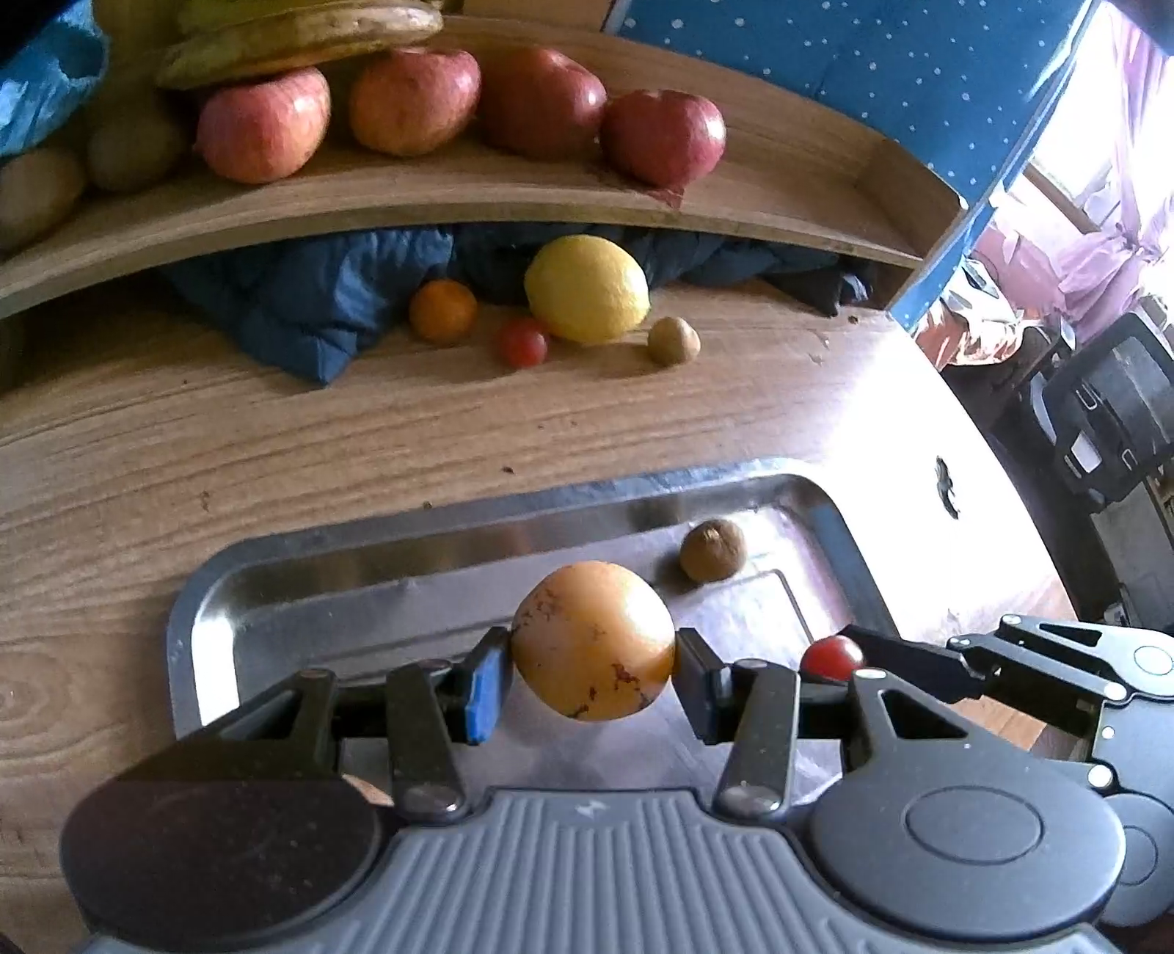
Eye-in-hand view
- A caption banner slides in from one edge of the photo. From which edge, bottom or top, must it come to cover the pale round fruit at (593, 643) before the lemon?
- Bottom
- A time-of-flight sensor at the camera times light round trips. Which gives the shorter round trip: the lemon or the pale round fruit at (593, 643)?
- The pale round fruit
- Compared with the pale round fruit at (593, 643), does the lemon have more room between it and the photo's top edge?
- No
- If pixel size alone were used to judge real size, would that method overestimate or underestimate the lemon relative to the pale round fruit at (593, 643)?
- Underestimate
